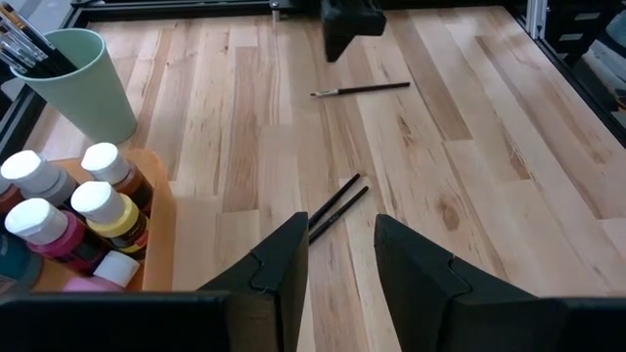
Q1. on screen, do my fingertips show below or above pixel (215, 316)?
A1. In the image, the fingertips are above pixel (215, 316).

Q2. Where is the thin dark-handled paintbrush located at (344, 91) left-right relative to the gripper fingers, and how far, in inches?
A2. Looks like 1.2 in right.

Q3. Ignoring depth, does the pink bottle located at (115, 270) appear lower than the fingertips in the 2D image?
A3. Yep.

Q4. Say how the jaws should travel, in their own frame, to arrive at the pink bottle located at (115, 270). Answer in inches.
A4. Shift 6.8 in left, 4.0 in down and 4.6 in forward.

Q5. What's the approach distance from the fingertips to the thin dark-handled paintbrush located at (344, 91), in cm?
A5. Approximately 35.6 cm.

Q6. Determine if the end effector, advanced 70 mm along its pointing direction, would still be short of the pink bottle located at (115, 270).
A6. yep

